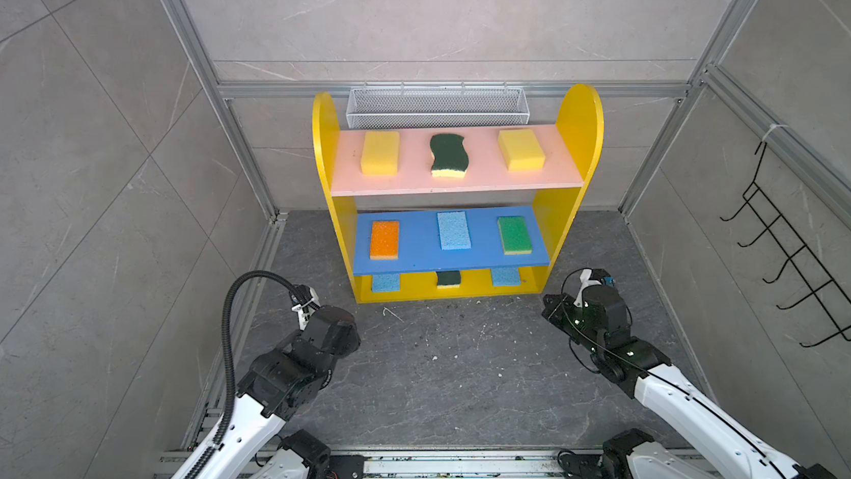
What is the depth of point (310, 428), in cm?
81.6
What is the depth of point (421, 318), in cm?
98.2
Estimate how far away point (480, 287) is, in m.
1.02
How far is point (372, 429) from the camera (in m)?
0.81
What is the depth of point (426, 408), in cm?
83.7
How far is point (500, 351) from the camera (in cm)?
92.4
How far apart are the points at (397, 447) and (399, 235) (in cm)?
49.0
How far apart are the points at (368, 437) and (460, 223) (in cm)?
54.7
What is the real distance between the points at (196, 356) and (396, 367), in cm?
48.1
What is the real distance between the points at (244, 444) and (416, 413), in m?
0.46
